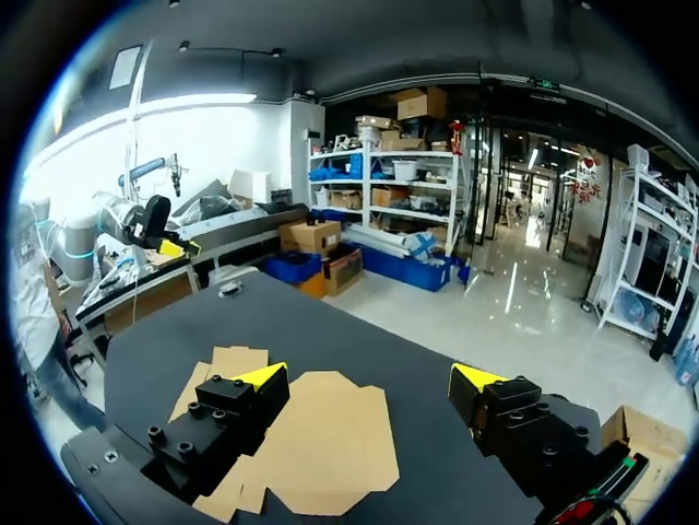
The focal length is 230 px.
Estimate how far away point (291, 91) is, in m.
2.54
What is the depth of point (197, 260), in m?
1.60
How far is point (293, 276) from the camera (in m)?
1.85
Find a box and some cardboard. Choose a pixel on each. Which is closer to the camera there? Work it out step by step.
Box: pixel (321, 237), depth ≈ 212.3 cm
Cardboard: pixel (326, 454), depth ≈ 25.9 cm
Comparison: 25.9 < 212.3
Closer to the camera: cardboard
